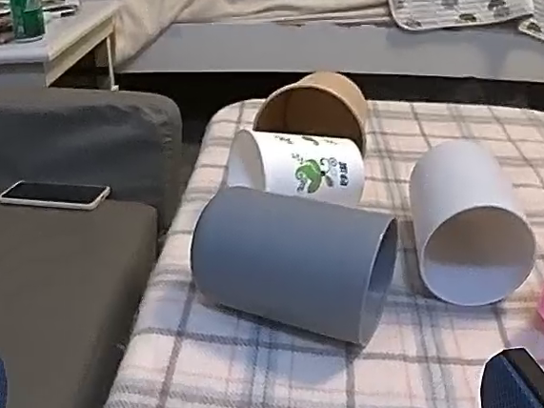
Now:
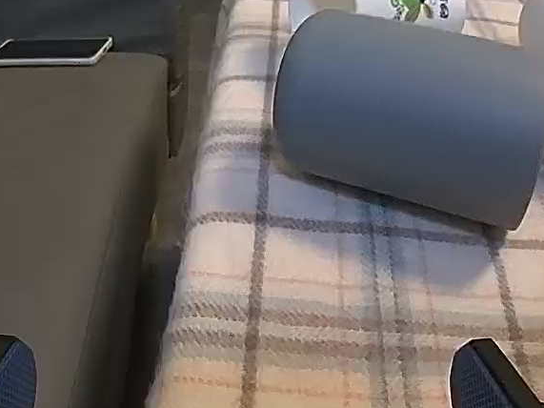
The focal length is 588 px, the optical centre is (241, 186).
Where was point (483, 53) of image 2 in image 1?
[340, 218]
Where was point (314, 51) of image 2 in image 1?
[218, 218]
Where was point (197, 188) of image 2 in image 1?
[142, 310]
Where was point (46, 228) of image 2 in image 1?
[40, 344]
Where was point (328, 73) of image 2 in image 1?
[227, 234]
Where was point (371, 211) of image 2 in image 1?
[260, 331]
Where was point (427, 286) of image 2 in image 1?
[290, 382]
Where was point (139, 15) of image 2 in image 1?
[133, 168]
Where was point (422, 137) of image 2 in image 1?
[285, 277]
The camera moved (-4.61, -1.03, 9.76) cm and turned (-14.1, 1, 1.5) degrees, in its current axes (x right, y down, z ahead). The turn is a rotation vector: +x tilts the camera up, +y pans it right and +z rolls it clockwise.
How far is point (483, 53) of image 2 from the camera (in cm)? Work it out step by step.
Match in image 1: (340, 218)
Lens distortion: too large to triangulate
Estimated depth ~ 19.4 cm
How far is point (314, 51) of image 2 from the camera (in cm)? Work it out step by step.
Match in image 1: (218, 218)
Lens distortion: small
Without the rotation = (218, 218) rotated by (14.1, -1, -1.5) degrees = (206, 73)
Disparity in x = 206 - 314 = -108 px
Pixels from centre = 206 - 241 = -35 px
Depth = (focal length * move right - pixels from centre * move ahead) / disparity = (588 * (-4.61) - (-35) * 9.76) / (-108) = (-2710.68 - (-341.6)) / (-108) = -2369.08 / (-108) = 21.9 cm
